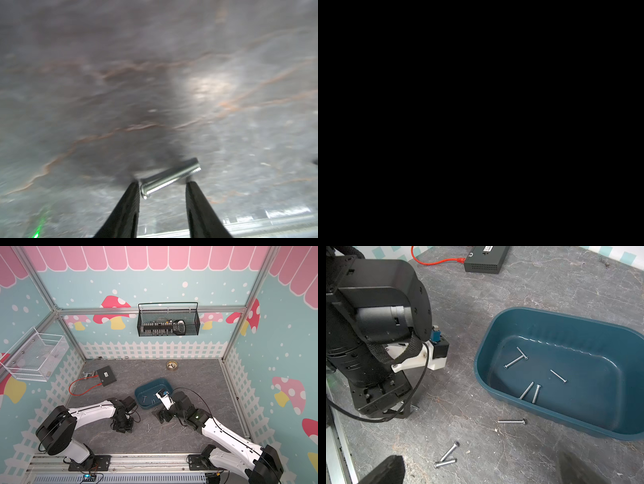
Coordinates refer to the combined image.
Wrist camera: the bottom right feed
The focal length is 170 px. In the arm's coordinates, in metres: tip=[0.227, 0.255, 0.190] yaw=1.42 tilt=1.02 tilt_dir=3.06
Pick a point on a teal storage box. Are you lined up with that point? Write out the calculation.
Teal storage box: at (581, 424)
Spot straight below the gripper: (495, 476)
Offset right in the picture ≈ 0.110 m
Offset up in the picture ≈ 0.051 m
Picture right, in the arm's axes = (cos(yaw), sin(yaw)) = (cos(1.42), sin(1.42)) = (0.150, 0.989)
Picture up, in the arm's axes = (-sin(yaw), cos(yaw)) = (-0.989, 0.150)
Move = offset right · picture right + offset up · picture up = 0.110 · (0.150, 0.989) + 0.051 · (-0.989, 0.150) = (-0.034, 0.116) m
New position = tip + move = (0.227, 0.255) + (-0.034, 0.116) = (0.193, 0.371) m
Distance to move = √((-0.034)² + 0.116²) = 0.121 m
Lined up (within 0.02 m)? 0.121 ≥ 0.02, so no
